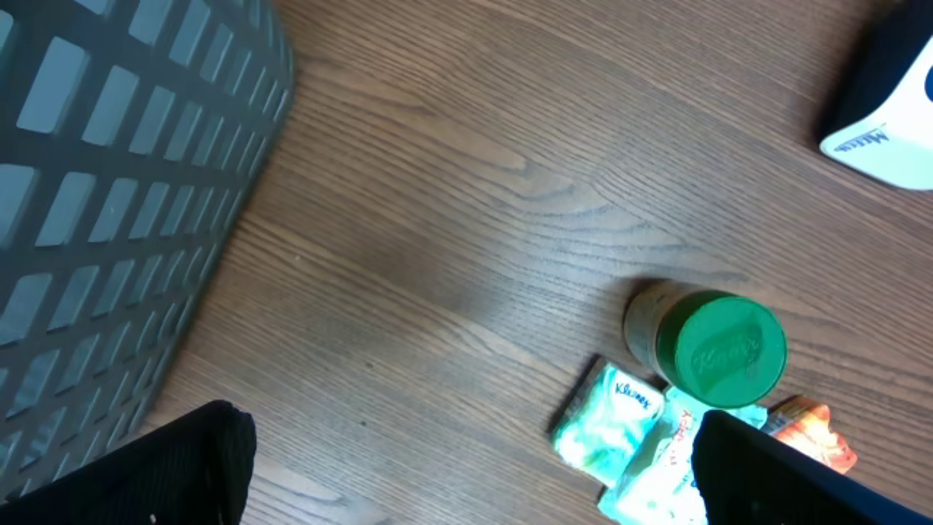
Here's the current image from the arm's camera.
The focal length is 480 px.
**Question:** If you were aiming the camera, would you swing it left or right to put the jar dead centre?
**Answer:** Right

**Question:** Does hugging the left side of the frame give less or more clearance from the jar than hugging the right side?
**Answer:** More

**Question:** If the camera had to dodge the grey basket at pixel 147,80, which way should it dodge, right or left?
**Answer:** Right

